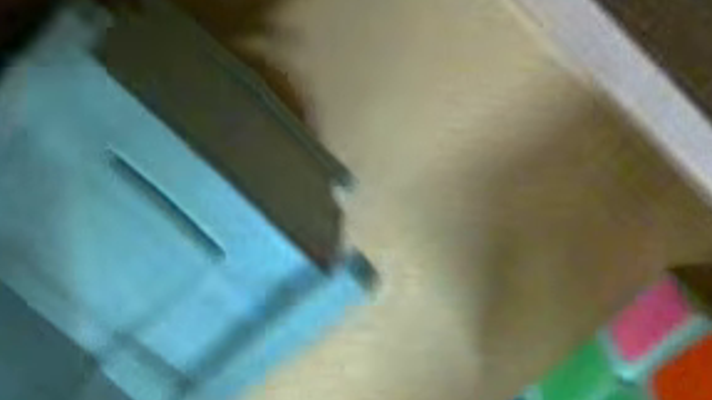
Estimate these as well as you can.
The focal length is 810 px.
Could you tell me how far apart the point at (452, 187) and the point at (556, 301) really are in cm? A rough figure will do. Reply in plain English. The direct distance between the point at (452, 187) and the point at (556, 301) works out to 3 centimetres.
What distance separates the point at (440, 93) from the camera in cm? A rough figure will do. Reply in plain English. The camera is separated from the point at (440, 93) by 15 centimetres.
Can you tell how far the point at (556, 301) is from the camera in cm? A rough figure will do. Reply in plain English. The point at (556, 301) sits 17 centimetres from the camera.
